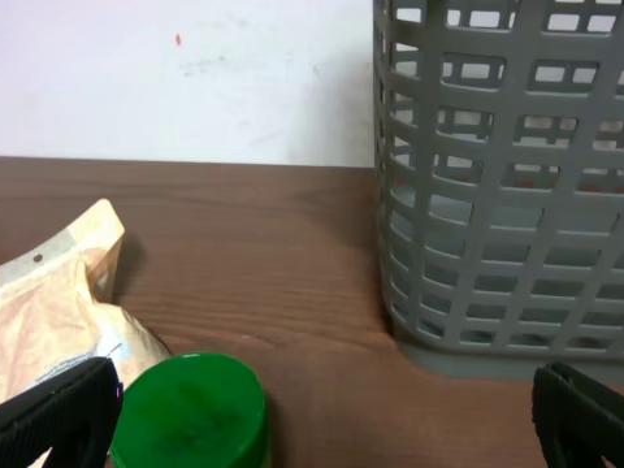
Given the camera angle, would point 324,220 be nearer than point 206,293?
No

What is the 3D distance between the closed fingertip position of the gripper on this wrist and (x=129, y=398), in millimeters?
130

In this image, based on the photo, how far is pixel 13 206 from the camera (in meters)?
0.51

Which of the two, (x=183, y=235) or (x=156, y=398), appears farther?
(x=183, y=235)

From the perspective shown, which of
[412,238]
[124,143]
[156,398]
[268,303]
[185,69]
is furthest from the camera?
[124,143]

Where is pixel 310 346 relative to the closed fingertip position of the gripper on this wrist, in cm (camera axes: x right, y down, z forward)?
(-0.4, 5.2, 22.8)

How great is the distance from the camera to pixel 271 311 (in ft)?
1.17

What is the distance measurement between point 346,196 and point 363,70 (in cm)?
16.6

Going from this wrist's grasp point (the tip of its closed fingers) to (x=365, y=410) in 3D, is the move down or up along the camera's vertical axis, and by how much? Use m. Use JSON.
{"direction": "down", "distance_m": 0.082}

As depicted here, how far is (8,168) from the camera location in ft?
1.97

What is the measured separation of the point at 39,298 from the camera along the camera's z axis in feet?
1.00

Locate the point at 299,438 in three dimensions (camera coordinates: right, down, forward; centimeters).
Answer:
(-0.8, 12.6, 26.0)

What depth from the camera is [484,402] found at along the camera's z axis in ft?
0.92

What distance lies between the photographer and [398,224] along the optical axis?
0.25 meters

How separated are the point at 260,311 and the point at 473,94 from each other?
0.25 meters

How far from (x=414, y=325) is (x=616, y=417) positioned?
211 millimetres

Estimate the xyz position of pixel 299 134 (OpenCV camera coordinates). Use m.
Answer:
(-0.017, -0.141, 0.600)

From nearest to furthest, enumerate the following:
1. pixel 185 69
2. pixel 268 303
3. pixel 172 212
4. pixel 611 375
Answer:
pixel 611 375
pixel 268 303
pixel 172 212
pixel 185 69

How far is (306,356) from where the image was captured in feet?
1.03

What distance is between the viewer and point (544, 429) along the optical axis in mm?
89

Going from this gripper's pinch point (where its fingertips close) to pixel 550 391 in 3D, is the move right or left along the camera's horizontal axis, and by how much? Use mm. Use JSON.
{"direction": "right", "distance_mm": 48}

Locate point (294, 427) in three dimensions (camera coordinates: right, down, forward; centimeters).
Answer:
(-1.1, 12.2, 26.6)

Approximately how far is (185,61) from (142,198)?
0.19 meters

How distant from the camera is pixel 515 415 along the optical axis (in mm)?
273

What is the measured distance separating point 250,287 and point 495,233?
0.763 feet

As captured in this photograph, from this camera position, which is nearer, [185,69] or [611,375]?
[611,375]

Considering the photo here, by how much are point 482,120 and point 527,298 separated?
0.364 ft
